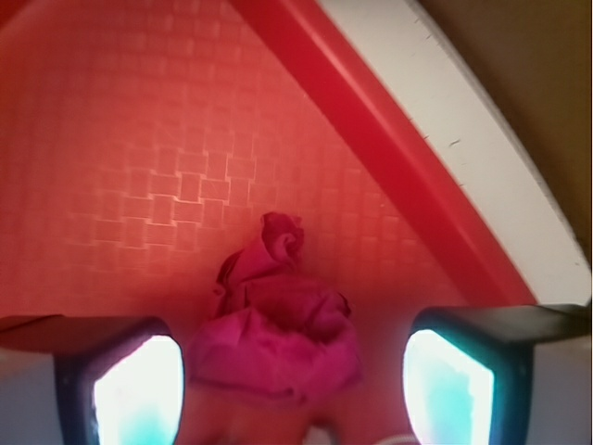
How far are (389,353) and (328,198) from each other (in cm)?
6.5

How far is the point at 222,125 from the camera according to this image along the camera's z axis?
0.105 meters

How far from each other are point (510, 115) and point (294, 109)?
100mm

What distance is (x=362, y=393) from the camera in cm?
11.5

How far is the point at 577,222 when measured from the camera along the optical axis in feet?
0.449

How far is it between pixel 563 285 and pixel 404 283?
0.093m

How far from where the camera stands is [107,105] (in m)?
0.097

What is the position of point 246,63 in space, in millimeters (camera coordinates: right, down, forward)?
(-13, -58, 106)

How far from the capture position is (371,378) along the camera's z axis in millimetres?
116

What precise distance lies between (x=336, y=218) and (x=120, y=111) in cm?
8.2

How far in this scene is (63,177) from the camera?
0.095 metres

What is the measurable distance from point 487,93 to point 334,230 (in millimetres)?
96

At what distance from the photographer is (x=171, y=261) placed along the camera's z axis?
10.1 centimetres

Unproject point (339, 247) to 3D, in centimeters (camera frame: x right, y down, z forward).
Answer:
(2.1, 0.7, 11.3)

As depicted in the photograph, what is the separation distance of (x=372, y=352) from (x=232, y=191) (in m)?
0.081

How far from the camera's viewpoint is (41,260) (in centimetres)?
9.4

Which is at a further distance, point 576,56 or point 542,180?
point 542,180

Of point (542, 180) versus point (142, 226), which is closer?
point (142, 226)

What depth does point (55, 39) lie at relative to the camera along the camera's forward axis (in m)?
0.094

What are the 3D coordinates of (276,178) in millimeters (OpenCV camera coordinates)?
(-2, -17, 108)
